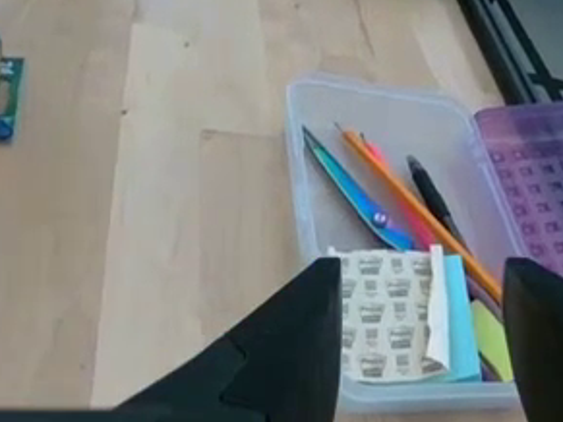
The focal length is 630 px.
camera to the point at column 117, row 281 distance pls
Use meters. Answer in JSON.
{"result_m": 0.315}
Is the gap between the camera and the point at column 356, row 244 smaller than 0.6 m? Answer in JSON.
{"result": true}
